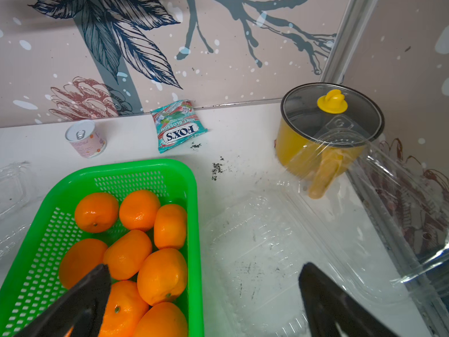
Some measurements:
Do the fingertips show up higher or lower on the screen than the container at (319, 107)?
Lower.
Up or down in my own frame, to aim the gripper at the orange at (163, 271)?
Down.
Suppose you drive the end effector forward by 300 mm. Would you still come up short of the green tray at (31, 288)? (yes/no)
No.
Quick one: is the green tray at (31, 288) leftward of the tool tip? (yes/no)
Yes.
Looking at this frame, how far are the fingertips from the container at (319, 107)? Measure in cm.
36.5 cm.
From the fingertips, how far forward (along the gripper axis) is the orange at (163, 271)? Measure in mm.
116 mm forward.
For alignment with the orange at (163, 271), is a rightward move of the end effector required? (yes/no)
No.
